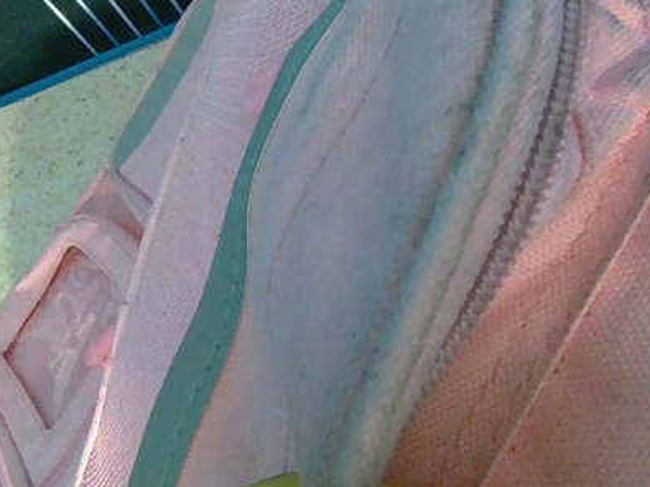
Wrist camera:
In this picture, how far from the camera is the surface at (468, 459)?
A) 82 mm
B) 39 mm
A)
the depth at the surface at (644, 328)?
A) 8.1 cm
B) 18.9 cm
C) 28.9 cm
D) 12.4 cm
A)
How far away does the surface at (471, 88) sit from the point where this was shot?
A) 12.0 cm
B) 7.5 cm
B)
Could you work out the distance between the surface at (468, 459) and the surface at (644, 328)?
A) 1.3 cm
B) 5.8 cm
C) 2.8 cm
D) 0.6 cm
C)
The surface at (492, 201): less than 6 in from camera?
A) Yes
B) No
A)
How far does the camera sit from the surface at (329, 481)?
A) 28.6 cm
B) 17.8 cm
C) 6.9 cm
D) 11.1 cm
C)
